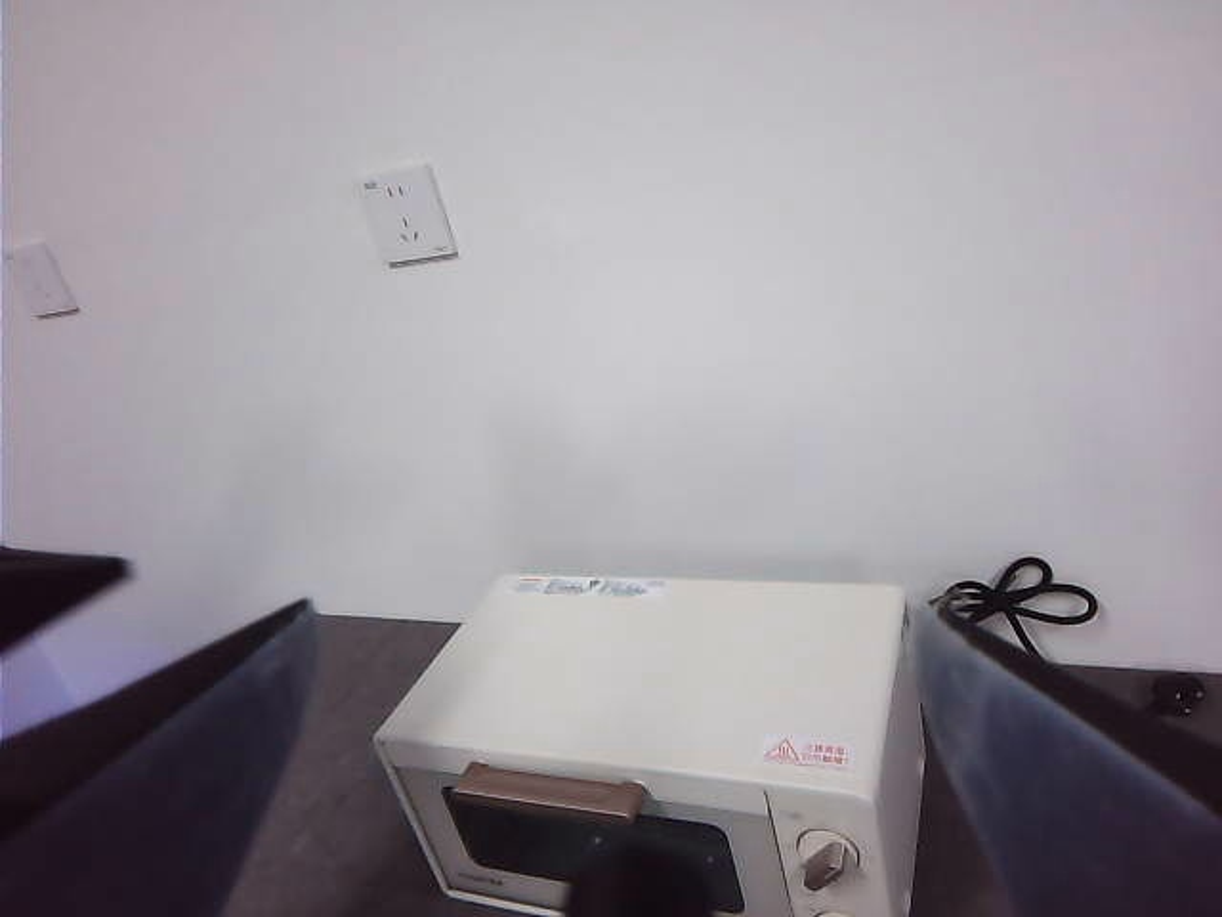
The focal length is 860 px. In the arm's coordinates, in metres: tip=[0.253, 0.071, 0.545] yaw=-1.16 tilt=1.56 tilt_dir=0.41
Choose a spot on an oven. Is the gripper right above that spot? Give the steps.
Oven: at (669, 755)
Where the gripper would land: below the image
Offset right in the image: about -0.016 m
Offset up in the image: about 0.326 m
Image right, in the arm's axes = (cos(yaw), sin(yaw)) = (cos(-1.16), sin(-1.16)) = (0.399, -0.917)
Image up, in the arm's axes = (-sin(yaw), cos(yaw)) = (0.917, 0.399)
Move = offset right * image right + offset up * image up = -0.016 * (0.399, -0.917) + 0.326 * (0.917, 0.399) = (0.293, 0.145) m
Target = tip + move = (0.253, 0.071) + (0.293, 0.145) = (0.546, 0.216) m
Distance to move = sqrt(0.293^2 + 0.145^2) = 0.327 m
Lined up (within 0.02 m)? 0.327 >= 0.02, so no
